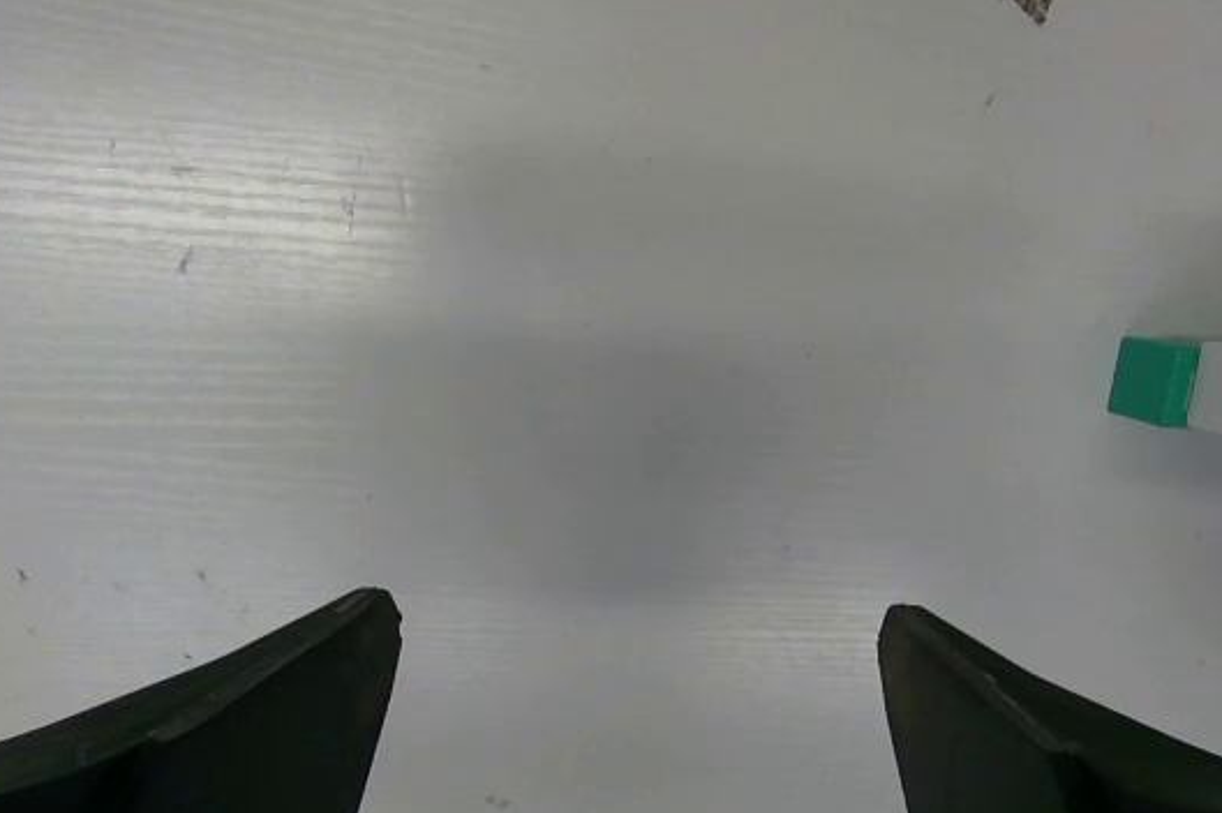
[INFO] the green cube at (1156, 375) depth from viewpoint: 329 mm
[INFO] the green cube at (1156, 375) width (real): 29 mm
